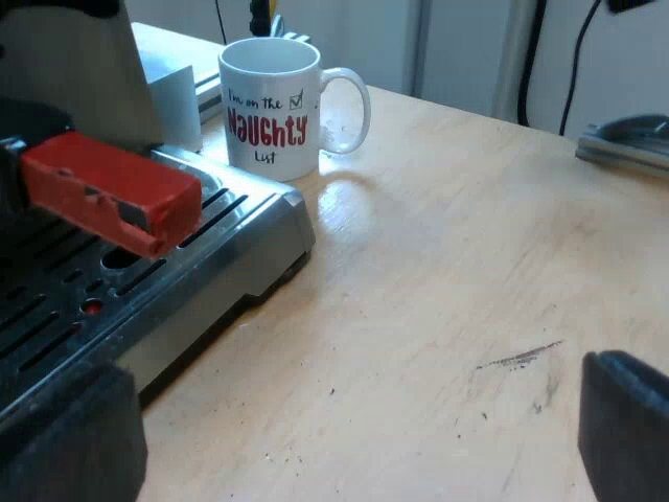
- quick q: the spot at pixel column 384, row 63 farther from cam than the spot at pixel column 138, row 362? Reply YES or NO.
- YES
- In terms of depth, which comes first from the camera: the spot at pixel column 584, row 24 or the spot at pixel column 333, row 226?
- the spot at pixel column 333, row 226
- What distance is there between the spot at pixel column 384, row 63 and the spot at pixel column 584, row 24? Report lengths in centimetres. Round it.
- 53 centimeters
